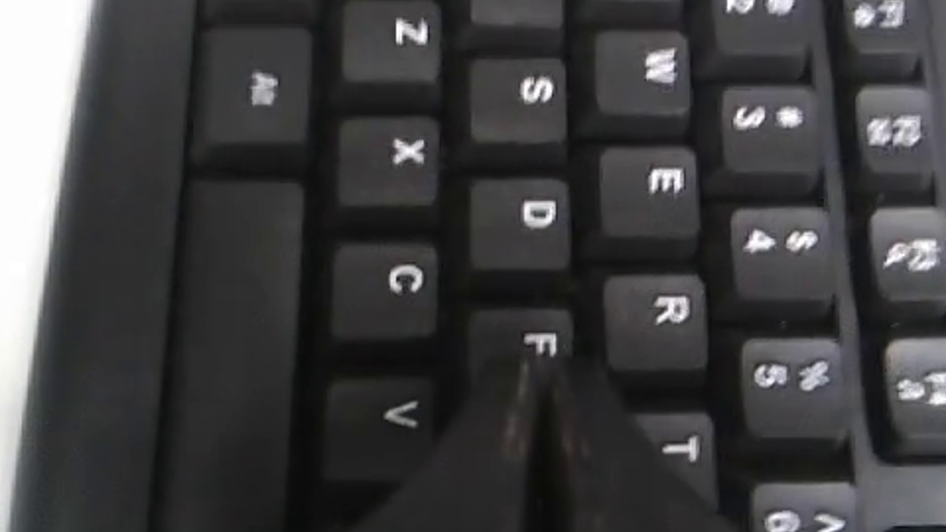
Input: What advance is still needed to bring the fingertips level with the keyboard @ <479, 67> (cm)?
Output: About 4 cm.
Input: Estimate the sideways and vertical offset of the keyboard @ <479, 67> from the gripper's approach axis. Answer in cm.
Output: 1 cm to the left, then 4 cm up.
